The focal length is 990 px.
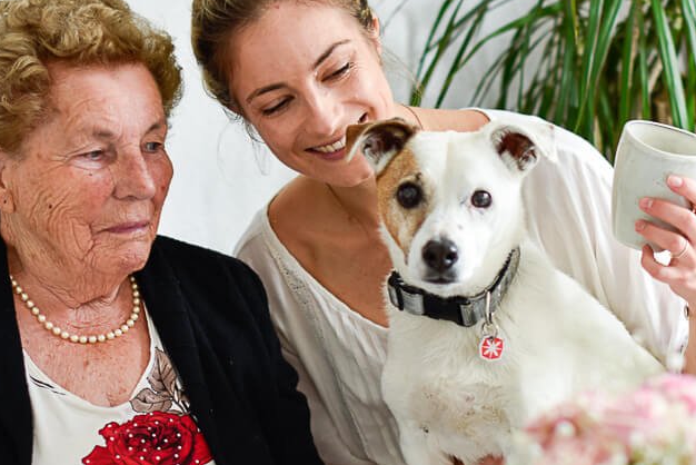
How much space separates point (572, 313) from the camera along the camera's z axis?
127cm

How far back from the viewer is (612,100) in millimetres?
2298

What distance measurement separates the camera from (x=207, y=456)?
4.44 ft

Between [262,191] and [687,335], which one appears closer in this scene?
[687,335]

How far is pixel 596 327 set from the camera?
1.27m

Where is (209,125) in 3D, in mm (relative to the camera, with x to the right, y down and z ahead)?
(-327, -254, 2329)

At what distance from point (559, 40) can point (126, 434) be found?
1338 mm

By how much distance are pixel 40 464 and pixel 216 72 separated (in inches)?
25.3

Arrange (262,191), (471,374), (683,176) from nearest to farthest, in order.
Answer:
(683,176) < (471,374) < (262,191)

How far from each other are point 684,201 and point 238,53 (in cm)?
69

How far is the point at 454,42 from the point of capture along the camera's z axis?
260 centimetres

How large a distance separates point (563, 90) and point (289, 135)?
81cm

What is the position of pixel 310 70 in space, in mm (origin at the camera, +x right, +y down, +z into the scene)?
(-53, -230, 1402)

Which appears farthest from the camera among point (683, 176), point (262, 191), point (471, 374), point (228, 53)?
point (262, 191)

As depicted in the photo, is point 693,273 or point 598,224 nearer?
point 693,273

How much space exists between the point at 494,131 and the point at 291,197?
1.86 ft

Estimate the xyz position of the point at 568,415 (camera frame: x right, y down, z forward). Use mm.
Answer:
(150, 124, 685)

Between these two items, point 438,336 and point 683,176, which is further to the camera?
point 438,336

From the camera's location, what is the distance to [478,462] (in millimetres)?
1327

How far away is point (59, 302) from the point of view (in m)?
1.39

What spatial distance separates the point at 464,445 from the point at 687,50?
1097 millimetres

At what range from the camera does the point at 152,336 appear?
1419 mm

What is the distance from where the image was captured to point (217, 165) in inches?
93.1
